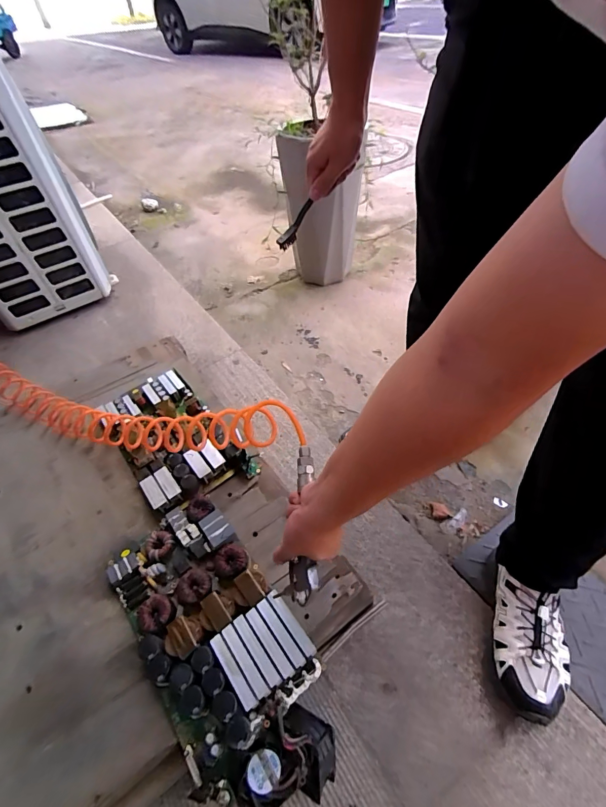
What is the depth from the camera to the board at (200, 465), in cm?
77.1
